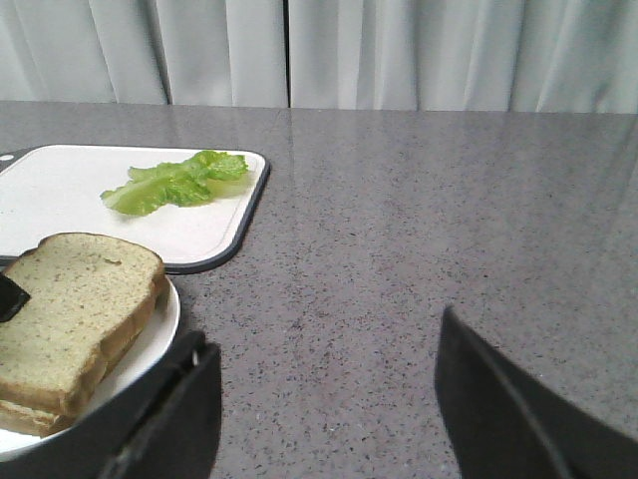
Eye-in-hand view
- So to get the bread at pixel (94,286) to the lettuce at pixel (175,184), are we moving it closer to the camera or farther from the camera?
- Farther.
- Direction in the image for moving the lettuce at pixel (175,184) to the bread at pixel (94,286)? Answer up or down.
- Down.
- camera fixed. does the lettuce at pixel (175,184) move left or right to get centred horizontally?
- Right.
